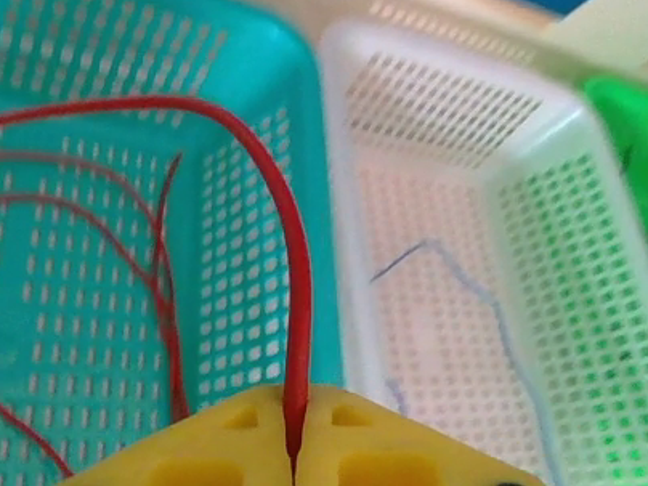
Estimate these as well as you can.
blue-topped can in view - No.
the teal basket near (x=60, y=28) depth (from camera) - 0.315 metres.
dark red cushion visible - No.
